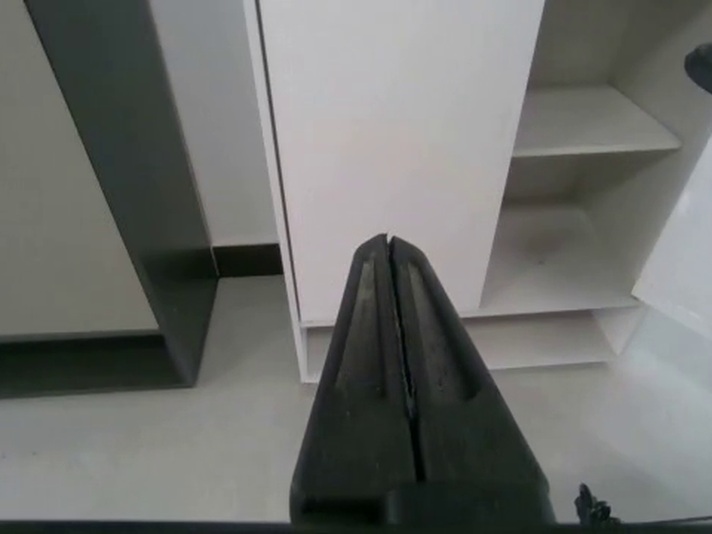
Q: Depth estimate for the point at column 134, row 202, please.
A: 22.0 inches
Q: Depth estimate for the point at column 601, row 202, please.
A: 29.4 inches
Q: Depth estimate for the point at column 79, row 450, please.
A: 26.0 inches
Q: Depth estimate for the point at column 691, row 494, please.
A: 24.4 inches
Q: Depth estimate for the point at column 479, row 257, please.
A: 23.4 inches
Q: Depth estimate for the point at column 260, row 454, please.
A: 25.9 inches
